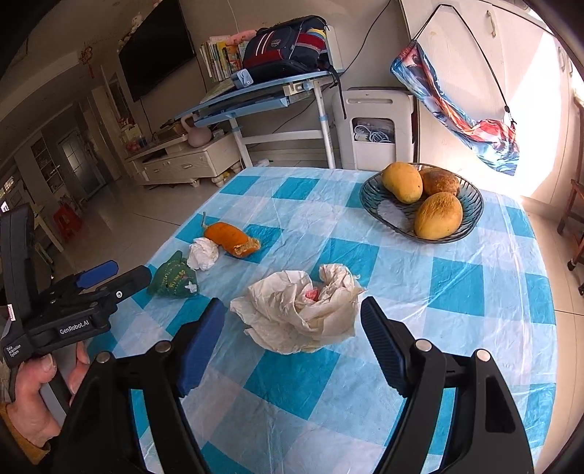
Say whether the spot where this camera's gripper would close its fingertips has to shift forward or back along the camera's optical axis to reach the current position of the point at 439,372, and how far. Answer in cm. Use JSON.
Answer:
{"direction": "back", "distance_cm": 7.5}

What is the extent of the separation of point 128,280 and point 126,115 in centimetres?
314.0

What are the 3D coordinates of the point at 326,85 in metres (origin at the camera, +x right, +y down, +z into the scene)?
(0.168, -0.774, 0.887)

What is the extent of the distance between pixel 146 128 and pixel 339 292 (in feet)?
9.352

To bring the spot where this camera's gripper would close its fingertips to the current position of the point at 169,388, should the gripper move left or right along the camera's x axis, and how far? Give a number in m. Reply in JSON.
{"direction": "left", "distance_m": 0.040}

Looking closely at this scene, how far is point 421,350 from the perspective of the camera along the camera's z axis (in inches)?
2.61

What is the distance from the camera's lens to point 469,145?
2.005ft

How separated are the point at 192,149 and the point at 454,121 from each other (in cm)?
148.8

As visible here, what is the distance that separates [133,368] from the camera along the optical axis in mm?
60

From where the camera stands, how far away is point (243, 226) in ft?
0.944

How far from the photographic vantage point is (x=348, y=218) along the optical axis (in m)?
0.250

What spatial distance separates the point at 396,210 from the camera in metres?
0.235

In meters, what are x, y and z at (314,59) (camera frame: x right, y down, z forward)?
(0.082, -0.687, 0.621)

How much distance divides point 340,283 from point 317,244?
7.9 cm

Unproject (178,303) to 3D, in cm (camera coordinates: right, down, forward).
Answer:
(-12.4, 6.4, 21.6)

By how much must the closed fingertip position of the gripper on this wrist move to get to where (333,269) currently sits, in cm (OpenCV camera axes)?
(3.1, -1.7, 4.3)

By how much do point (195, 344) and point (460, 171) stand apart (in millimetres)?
1094

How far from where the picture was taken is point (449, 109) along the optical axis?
0.572 metres

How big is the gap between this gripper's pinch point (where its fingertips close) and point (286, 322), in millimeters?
26

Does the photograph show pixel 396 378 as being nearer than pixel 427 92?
Yes

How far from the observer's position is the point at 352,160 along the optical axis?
1.018 metres

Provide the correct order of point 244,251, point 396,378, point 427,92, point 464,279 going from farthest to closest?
1. point 427,92
2. point 244,251
3. point 464,279
4. point 396,378

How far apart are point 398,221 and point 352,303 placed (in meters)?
0.132

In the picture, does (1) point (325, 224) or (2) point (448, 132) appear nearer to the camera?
(1) point (325, 224)

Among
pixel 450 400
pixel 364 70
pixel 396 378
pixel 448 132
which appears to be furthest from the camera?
pixel 364 70

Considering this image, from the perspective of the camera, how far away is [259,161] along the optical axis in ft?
4.964

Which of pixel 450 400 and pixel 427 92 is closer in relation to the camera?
pixel 450 400
